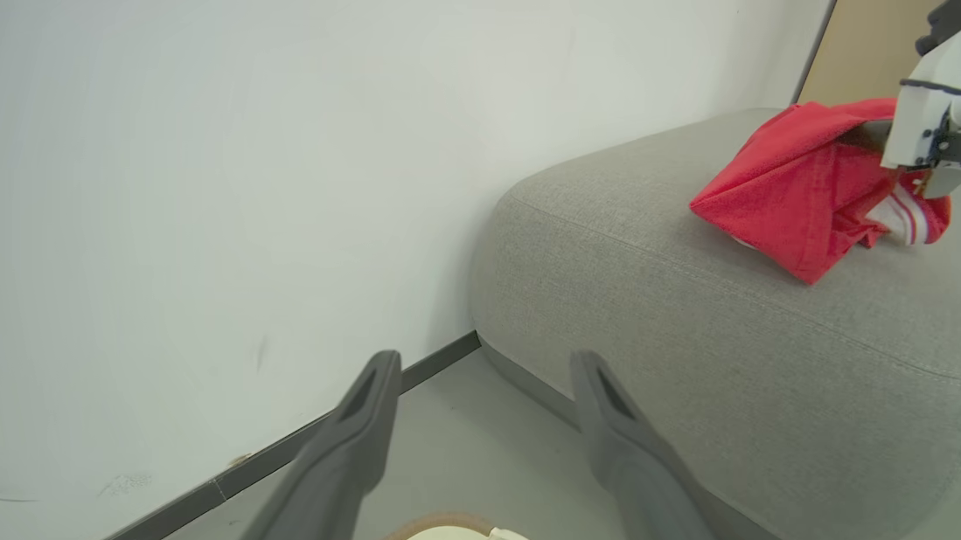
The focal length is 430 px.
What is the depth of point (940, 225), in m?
0.362
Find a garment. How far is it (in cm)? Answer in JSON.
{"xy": [792, 197], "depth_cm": 34.6}
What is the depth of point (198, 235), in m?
0.378
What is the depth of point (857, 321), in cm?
34.3
